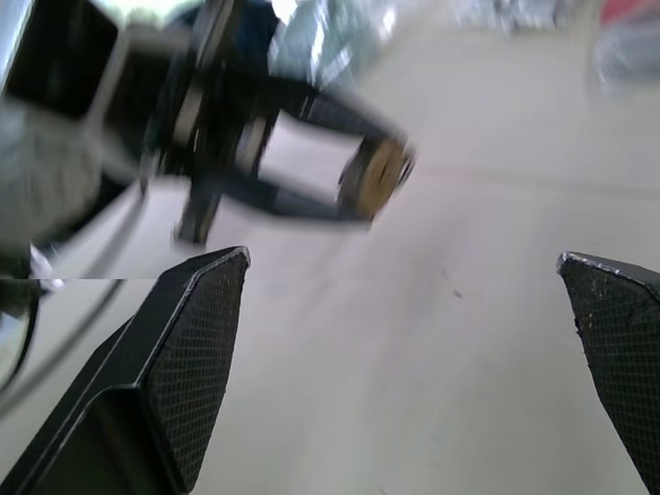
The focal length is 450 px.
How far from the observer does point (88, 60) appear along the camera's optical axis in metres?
0.13

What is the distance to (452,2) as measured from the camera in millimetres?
490

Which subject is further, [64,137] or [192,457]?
[64,137]

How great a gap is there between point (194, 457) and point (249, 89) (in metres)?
0.13

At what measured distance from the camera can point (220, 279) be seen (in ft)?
0.28

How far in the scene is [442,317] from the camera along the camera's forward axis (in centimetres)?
23.8

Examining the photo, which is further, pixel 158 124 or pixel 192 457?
pixel 158 124

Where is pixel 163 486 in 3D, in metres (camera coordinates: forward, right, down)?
(0.067, -0.025, 0.036)

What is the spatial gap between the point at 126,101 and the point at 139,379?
11.8 centimetres

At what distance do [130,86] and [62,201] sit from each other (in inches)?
2.80

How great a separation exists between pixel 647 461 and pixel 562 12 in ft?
1.42

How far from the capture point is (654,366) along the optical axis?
7.0cm

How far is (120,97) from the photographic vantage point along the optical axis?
14.4cm

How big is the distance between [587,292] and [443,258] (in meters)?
0.18

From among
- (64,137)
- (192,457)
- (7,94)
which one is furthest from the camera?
(64,137)

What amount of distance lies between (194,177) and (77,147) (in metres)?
0.04

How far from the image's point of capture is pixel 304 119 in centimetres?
16.9

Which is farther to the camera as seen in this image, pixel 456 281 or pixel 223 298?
pixel 456 281

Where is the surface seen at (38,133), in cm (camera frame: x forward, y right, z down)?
(14.3, -9.5, -3.7)

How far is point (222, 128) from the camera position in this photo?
0.534ft

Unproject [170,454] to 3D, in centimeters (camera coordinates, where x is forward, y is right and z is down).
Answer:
(6.4, -2.3, 3.0)

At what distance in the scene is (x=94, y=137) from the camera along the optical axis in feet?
0.48

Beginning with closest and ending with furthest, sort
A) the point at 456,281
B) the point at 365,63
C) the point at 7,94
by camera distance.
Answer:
the point at 7,94
the point at 456,281
the point at 365,63
